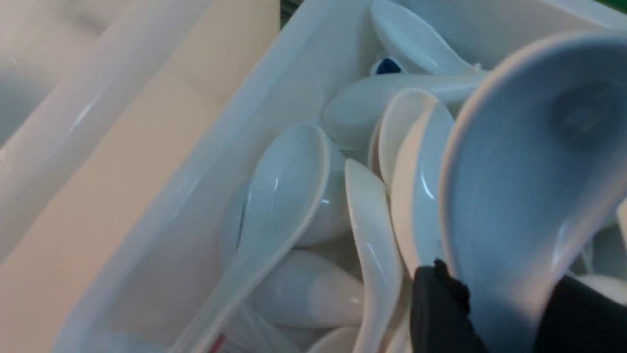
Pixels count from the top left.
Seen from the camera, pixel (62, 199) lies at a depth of 12.4 inches.
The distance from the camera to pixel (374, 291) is 8.0 inches.
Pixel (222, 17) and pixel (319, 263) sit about 9.5 inches from each other.
